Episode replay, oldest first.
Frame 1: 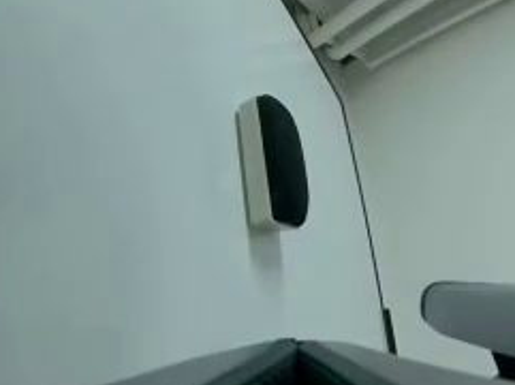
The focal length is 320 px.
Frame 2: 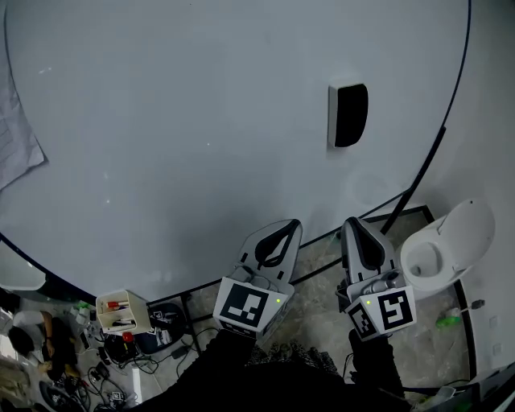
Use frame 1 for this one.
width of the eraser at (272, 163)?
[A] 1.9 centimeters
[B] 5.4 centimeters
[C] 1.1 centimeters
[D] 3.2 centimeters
[B]
